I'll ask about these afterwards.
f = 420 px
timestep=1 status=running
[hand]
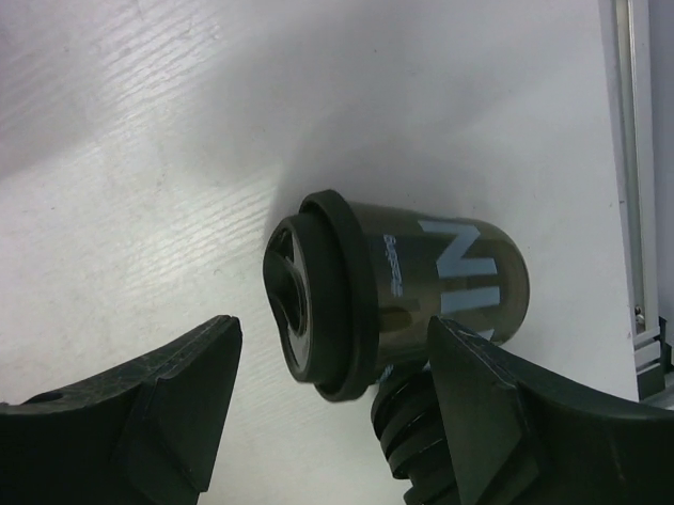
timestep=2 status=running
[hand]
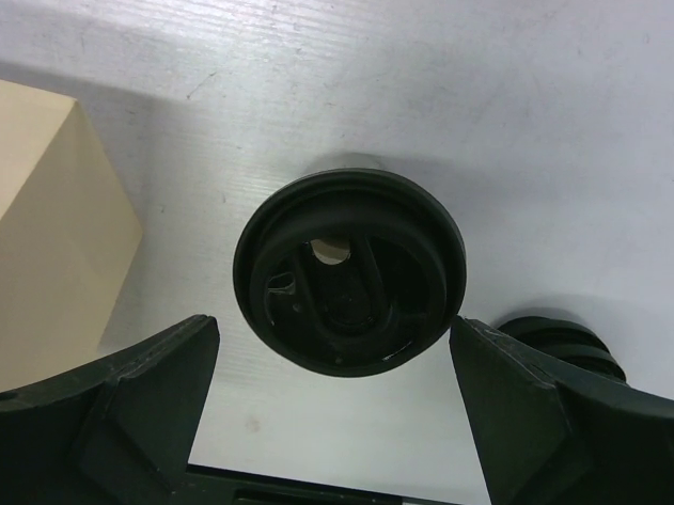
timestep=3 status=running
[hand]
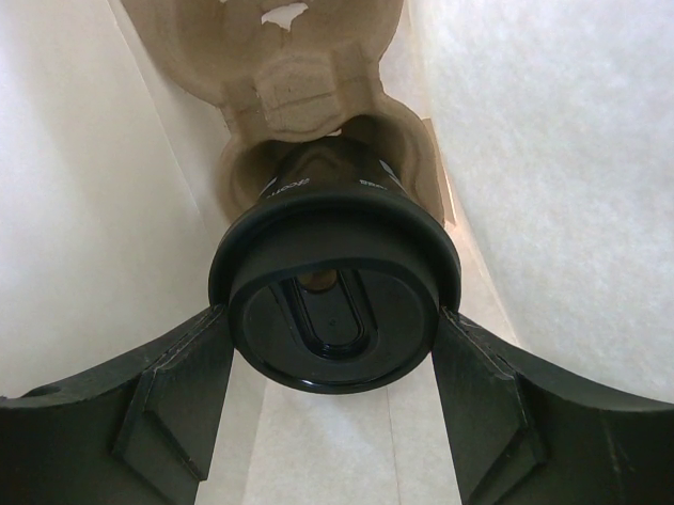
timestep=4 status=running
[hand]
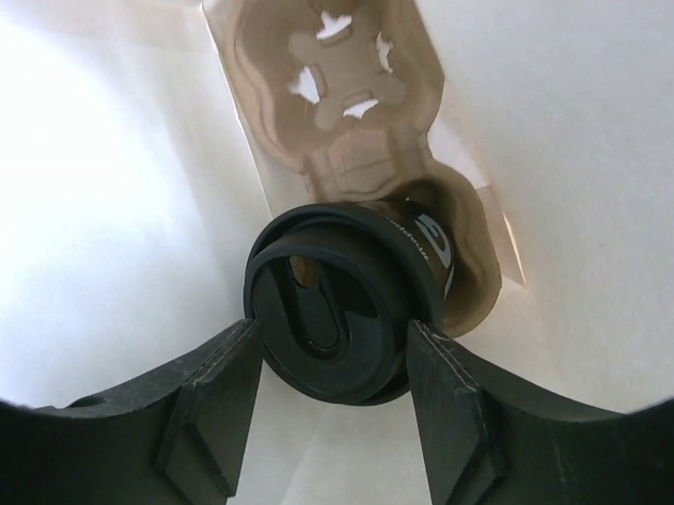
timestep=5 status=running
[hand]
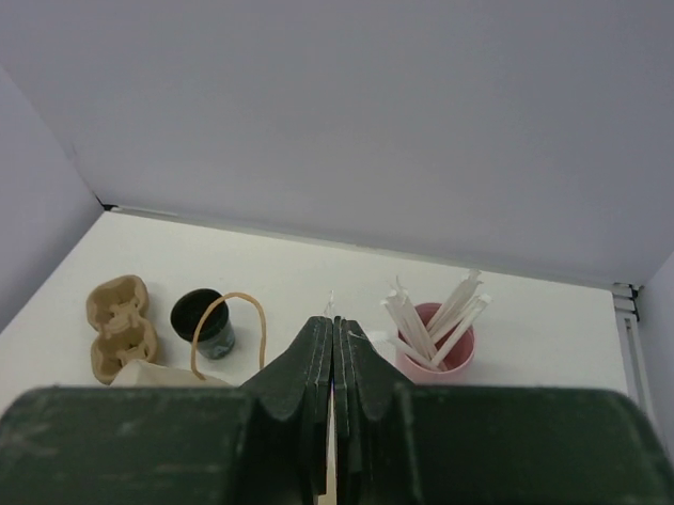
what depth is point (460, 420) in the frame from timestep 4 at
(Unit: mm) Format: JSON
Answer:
{"value_mm": 84}
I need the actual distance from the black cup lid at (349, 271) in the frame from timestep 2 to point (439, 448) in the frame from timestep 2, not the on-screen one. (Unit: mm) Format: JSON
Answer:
{"value_mm": 251}
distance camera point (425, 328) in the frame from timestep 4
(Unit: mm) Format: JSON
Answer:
{"value_mm": 123}
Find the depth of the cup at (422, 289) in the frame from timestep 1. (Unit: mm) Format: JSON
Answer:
{"value_mm": 163}
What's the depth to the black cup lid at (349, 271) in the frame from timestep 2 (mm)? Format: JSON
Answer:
{"value_mm": 150}
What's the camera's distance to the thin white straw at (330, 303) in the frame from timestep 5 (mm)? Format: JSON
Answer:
{"value_mm": 782}
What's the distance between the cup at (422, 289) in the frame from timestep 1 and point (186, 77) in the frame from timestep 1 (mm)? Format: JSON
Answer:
{"value_mm": 129}
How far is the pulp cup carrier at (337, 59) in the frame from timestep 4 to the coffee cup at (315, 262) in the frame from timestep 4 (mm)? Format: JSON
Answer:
{"value_mm": 118}
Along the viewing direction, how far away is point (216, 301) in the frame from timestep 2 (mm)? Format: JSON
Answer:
{"value_mm": 278}
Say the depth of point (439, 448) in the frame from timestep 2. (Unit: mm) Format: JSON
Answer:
{"value_mm": 335}
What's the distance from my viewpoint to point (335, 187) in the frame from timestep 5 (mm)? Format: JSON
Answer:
{"value_mm": 768}
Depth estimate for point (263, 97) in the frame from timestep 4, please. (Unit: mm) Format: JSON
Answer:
{"value_mm": 218}
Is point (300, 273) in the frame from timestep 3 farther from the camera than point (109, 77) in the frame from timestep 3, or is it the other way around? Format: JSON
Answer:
{"value": "point (109, 77) in the frame from timestep 3"}
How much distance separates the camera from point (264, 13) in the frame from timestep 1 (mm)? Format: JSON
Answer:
{"value_mm": 166}
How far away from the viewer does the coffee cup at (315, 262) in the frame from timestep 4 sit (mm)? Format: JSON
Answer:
{"value_mm": 140}
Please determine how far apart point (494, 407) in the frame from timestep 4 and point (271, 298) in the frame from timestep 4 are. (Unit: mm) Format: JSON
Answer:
{"value_mm": 96}
